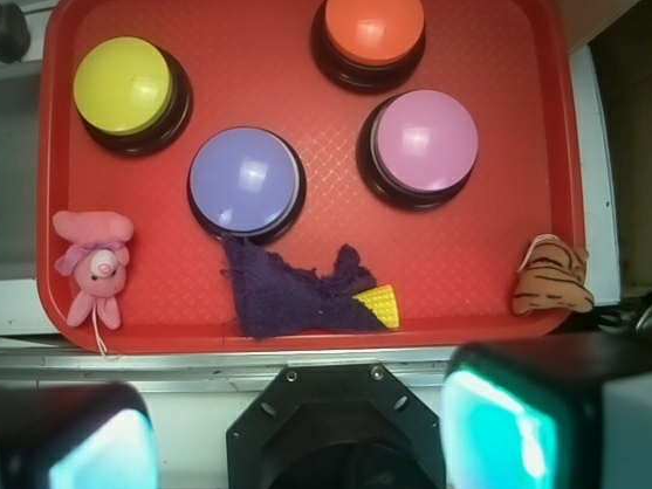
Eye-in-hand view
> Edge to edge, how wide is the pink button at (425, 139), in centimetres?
7.2 cm
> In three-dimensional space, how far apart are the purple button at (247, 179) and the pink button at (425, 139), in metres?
0.123 m
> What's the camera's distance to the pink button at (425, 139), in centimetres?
25.7 cm
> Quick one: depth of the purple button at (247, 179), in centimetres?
25.8 cm
